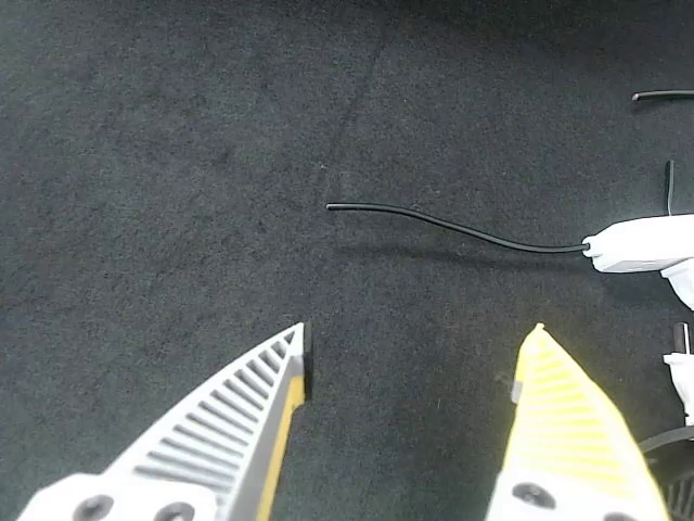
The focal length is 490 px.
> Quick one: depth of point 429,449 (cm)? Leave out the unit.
20.9
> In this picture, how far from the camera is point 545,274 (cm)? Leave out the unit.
24.4
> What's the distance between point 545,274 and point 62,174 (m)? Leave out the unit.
0.243
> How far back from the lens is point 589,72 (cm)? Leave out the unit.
29.7
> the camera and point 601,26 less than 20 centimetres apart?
nope
